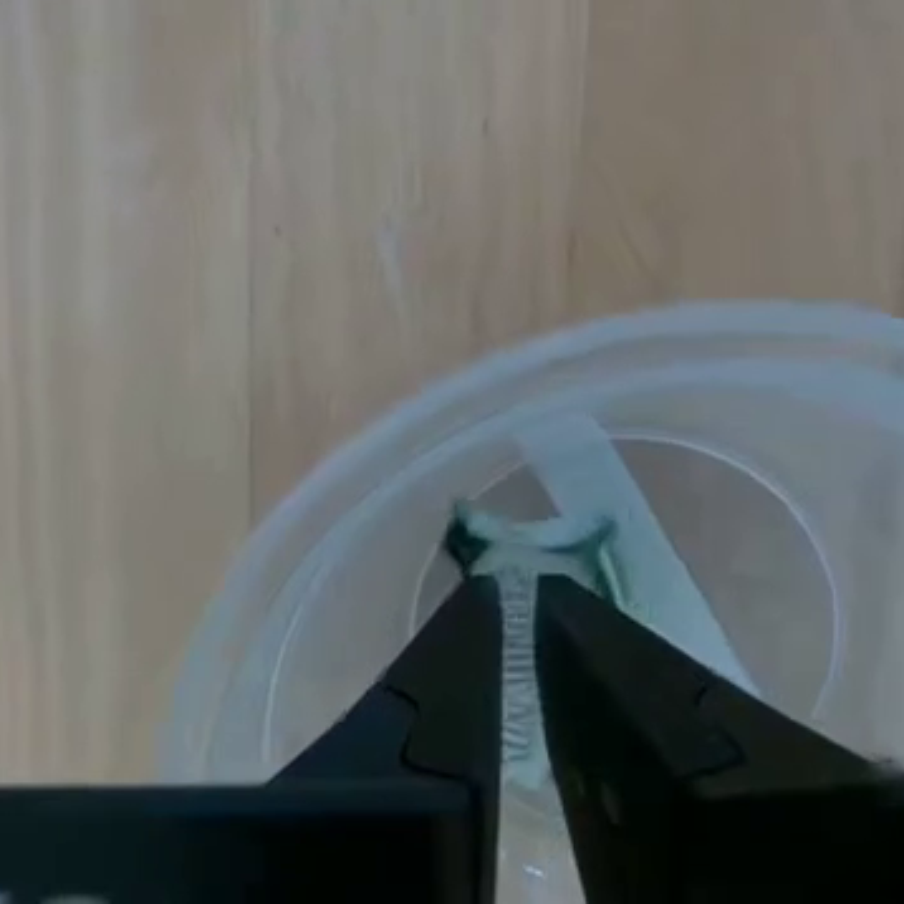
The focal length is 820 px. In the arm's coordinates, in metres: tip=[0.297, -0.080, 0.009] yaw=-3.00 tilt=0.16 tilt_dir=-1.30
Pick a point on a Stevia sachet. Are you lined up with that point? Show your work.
Stevia sachet: at (587, 511)
Spot straight below the gripper: (504, 573)
Gap right in the image: about 0.012 m
Gap up in the image: about 0.009 m
Image right, in the arm's axes = (cos(yaw), sin(yaw)) = (cos(-3.00), sin(-3.00)) = (-0.990, -0.141)
Image up, in the arm's axes = (-sin(yaw), cos(yaw)) = (0.141, -0.990)
Move = gap right * image right + gap up * image up = 0.012 * (-0.990, -0.141) + 0.009 * (0.141, -0.990) = (-0.011, -0.011) m
New position = tip + move = (0.297, -0.080) + (-0.011, -0.011) = (0.286, -0.091) m
Length of the move = sqrt((-0.011)^2 + (-0.011)^2) = 0.016 m
Lined up (within 0.02 m)? 0.016 < 0.02, so yes
